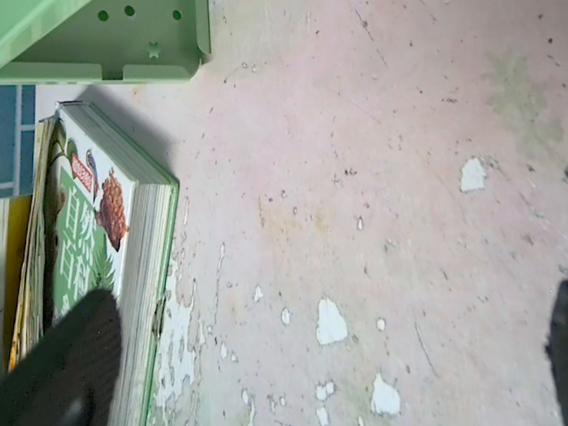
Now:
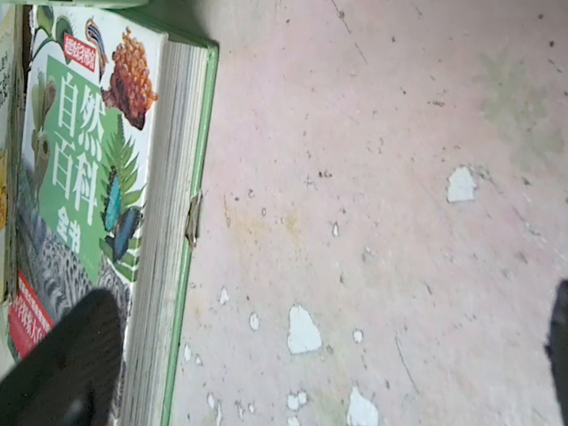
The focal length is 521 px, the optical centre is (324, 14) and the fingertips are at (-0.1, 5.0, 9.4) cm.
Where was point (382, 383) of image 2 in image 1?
[403, 368]
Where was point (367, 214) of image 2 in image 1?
[388, 207]
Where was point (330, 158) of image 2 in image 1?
[354, 156]
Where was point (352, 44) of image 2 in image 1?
[374, 50]
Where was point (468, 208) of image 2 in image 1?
[479, 196]
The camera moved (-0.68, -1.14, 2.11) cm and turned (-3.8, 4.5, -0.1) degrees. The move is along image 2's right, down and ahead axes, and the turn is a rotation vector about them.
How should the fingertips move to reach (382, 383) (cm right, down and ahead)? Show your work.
Same point in image 1: (403, 368)
Lens distortion: small
With the camera's turn undone = (403, 368) rotated by (3.8, -4.5, 0.1) degrees = (359, 317)
Disparity in y = 317 − 383 = -66 px
Pixels from centre = 317 − 14 = 303 px
Depth = (focal length × move down − pixels from centre × move ahead) / disparity = (521 × (-1.14) − 303 × 2.11) / (-66) = (-593.94 − 639.33) / (-66) = -1233.27 / (-66) = 18.7 cm
Right of the camera ≈ 2.0 cm
Down from the camera ≈ 12.4 cm
Offset = (right, down, depth) − fingertips = (2.0, 12.4, 18.7) − (-0.1, 5.0, 9.4) = (2.1, 7.4, 9.3) cm
Is that point where the fingertips would close? no
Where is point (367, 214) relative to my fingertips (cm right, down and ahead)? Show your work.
Same point in image 1: (388, 207)
Lens distortion: small
With the camera's turn undone = (388, 207) rotated by (3.8, -4.5, 0.1) degrees = (346, 168)
Disparity in y = 168 − 214 = -46 px
Pixels from centre = 168 − 14 = 154 px
Depth = (focal length × move down − pixels from centre × move ahead) / disparity = (521 × (-1.14) − 154 × 2.11) / (-46) = (-593.94 − 324.94) / (-46) = -918.88 / (-46) = 20.0 cm
Right of the camera ≈ 1.6 cm
Down from the camera ≈ 7.2 cm
Offset = (right, down, depth) − fingertips = (1.6, 7.2, 20.0) − (-0.1, 5.0, 9.4) = (1.7, 2.2, 10.6) cm
Is that point where the fingertips would close? no
